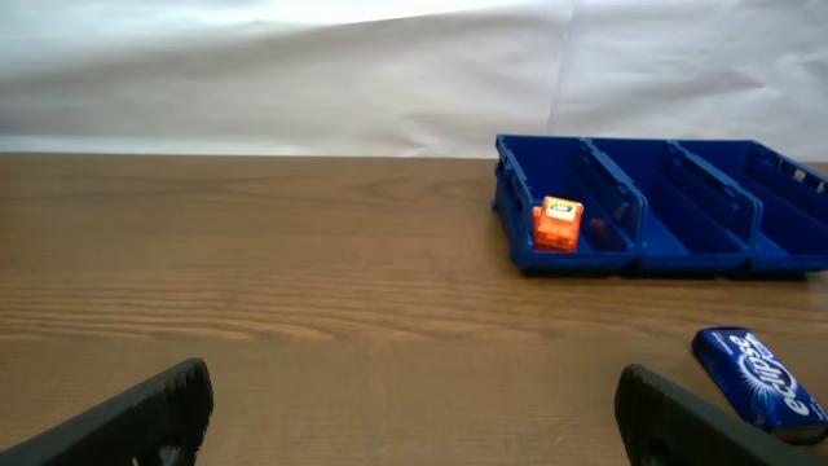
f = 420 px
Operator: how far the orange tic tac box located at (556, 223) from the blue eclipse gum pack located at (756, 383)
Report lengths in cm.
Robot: 18.2 centimetres.
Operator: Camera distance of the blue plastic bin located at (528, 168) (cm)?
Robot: 48.6 centimetres.
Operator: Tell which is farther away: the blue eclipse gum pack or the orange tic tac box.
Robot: The orange tic tac box.
